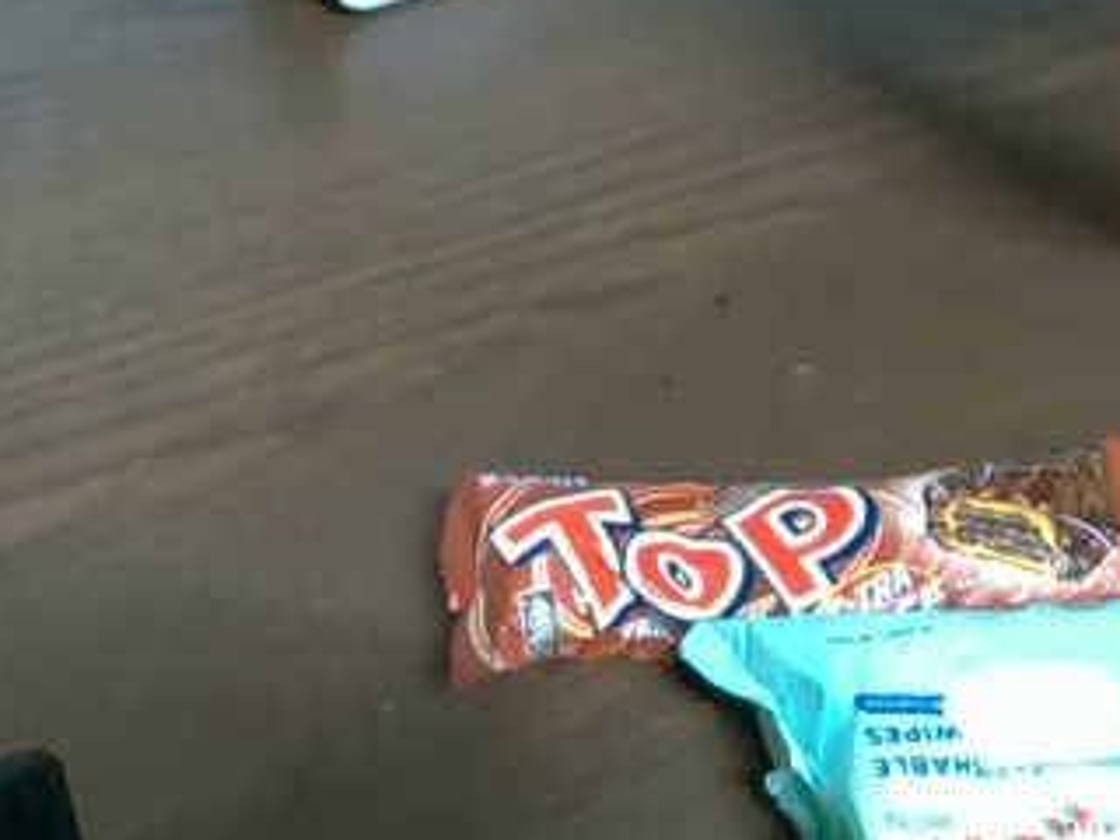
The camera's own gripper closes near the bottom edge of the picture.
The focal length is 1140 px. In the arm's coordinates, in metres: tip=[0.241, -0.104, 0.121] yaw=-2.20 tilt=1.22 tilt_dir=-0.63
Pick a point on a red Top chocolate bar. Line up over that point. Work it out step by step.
Red Top chocolate bar: at (582, 561)
Going straight down, the gripper lands: below the image
Gap right in the image ≈ -0.004 m
Gap up in the image ≈ 0.113 m
Image right, in the arm's axes = (cos(yaw), sin(yaw)) = (cos(-2.20), sin(-2.20)) = (-0.589, -0.808)
Image up, in the arm's axes = (-sin(yaw), cos(yaw)) = (0.808, -0.589)
Move = gap right × image right + gap up × image up = -0.004 × (-0.589, -0.808) + 0.113 × (0.808, -0.589) = (0.094, -0.063) m
Target = tip + move = (0.241, -0.104) + (0.094, -0.063) = (0.335, -0.167) m
Distance to move = √(0.094² + (-0.063)²) = 0.113 m
Lined up before the move (within 0.02 m)? 0.113 ≥ 0.02, so no
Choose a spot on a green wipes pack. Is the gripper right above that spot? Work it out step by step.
Green wipes pack: at (988, 736)
Going straight down, the gripper lands: below the image
Gap right in the image ≈ 0.073 m
Gap up in the image ≈ 0.062 m
Image right, in the arm's axes = (cos(yaw), sin(yaw)) = (cos(-2.20), sin(-2.20)) = (-0.589, -0.808)
Image up, in the arm's axes = (-sin(yaw), cos(yaw)) = (0.808, -0.589)
Move = gap right × image right + gap up × image up = 0.073 × (-0.589, -0.808) + 0.062 × (0.808, -0.589) = (0.007, -0.096) m
Target = tip + move = (0.241, -0.104) + (0.007, -0.096) = (0.248, -0.200) m
Distance to move = √(0.007² + (-0.096)²) = 0.096 m
Lined up (within 0.02 m)? 0.096 ≥ 0.02, so no
